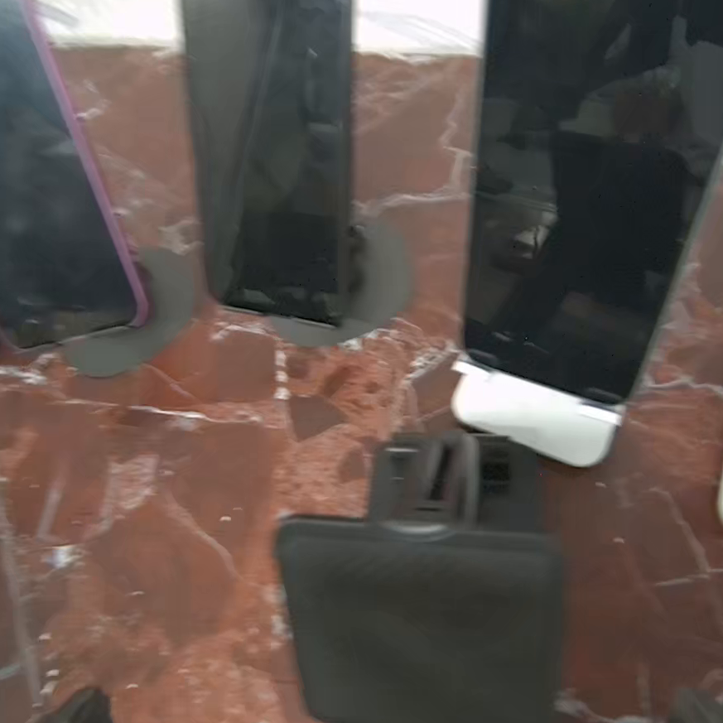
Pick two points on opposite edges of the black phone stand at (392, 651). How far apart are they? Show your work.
Real size ≈ 6.7 cm
Opposite edges: (295, 651), (559, 651)
Apparent size = 559 - 295 = 264 px
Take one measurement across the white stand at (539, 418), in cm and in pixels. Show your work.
Real size ≈ 6.8 cm
Opposite edges: (455, 392), (612, 441)
Apparent size = sqrt((612 - 455)^2 + (441 - 392)^2) = 164 px
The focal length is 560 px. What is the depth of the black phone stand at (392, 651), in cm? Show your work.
Distance = focal length * real size / apparent size = 560 * 6.7 / 264 = 14.2 cm
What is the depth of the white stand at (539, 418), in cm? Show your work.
Distance = focal length * real size / apparent size = 560 * 6.8 / 164 = 23.2 cm
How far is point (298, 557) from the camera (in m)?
0.133
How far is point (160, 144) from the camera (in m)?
0.396
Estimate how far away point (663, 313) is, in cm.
18.3
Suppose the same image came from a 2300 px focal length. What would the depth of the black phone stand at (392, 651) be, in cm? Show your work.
Distance = focal length * real size / apparent size = 2300 * 6.7 / 264 = 58.4 cm
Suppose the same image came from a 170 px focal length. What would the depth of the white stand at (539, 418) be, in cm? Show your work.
Distance = focal length * real size / apparent size = 170 * 6.8 / 164 = 7.0 cm
